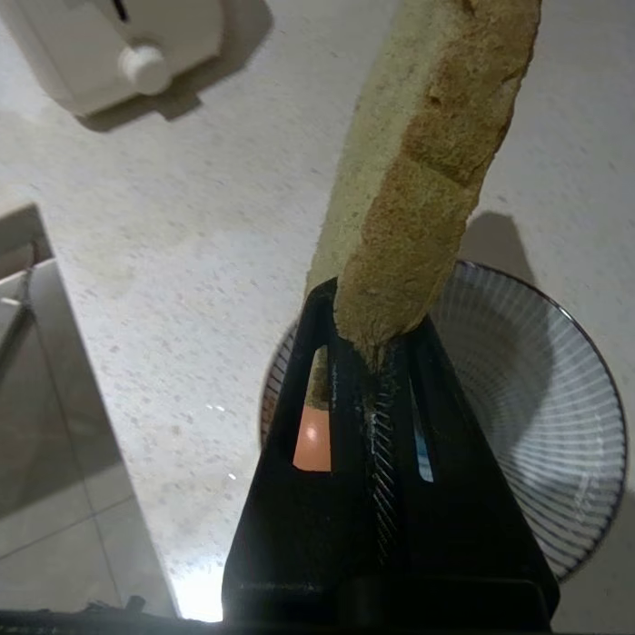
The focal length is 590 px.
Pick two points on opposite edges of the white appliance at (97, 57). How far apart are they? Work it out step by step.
Real size ≈ 12.4 cm
Endpoints: (26, 57), (211, 57)
Size in pixels = 211 - 26 = 185 px
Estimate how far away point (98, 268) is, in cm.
38.8
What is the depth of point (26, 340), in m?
0.370
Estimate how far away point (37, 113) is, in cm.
44.7
